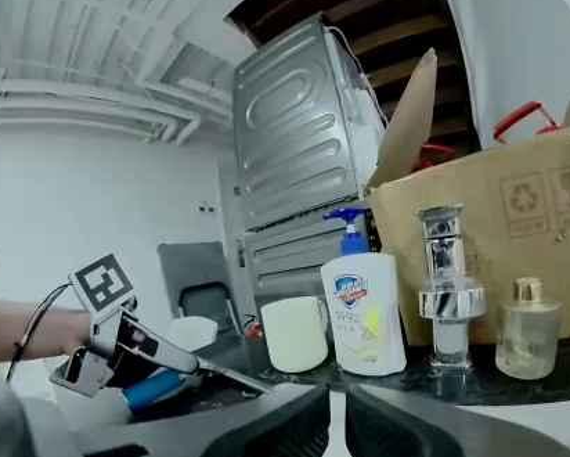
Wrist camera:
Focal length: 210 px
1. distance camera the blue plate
I can't answer that: there isn't a blue plate in the photo.
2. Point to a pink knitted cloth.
I don't see any pink knitted cloth in this image.
3. Which would the camera see as farther away: point (x=295, y=222) or the cream cup?
point (x=295, y=222)
4. How far back from the lens is the white pump soap bottle?
19.7 centimetres
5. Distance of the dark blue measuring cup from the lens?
The camera can't see the dark blue measuring cup from here.
